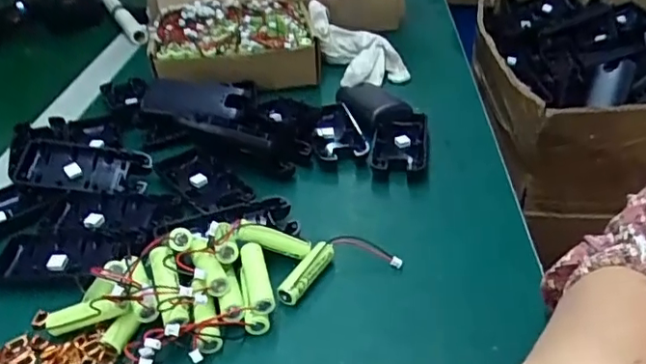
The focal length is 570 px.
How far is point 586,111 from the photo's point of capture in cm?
50.7

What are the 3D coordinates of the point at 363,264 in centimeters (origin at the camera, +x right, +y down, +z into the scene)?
(2.7, 5.5, 38.0)

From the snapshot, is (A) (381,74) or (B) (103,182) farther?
(A) (381,74)

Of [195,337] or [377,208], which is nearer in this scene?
[195,337]

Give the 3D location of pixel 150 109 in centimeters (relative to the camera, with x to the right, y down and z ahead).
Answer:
(-16.3, -6.8, 54.6)

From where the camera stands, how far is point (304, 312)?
352mm

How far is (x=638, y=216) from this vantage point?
0.302 meters

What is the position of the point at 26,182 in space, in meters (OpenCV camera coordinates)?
(-0.232, 0.000, 0.453)

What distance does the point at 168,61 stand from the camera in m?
0.591

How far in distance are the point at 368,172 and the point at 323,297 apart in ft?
0.451

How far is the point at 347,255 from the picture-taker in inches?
15.07

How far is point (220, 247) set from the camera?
36.2cm

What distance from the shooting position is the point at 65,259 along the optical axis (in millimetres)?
403

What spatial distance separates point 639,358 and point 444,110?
12.59 inches

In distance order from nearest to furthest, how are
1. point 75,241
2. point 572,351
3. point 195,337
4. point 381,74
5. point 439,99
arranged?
point 572,351 < point 195,337 < point 75,241 < point 439,99 < point 381,74

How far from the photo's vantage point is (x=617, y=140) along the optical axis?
524mm

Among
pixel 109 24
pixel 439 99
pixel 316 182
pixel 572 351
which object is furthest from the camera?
pixel 109 24

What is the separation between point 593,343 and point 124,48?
2.238 ft

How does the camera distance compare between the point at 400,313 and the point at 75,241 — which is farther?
the point at 75,241

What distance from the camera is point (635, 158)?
53.9 centimetres

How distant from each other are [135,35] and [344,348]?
58.5 centimetres

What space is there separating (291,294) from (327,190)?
122 mm

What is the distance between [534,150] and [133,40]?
21.20 inches
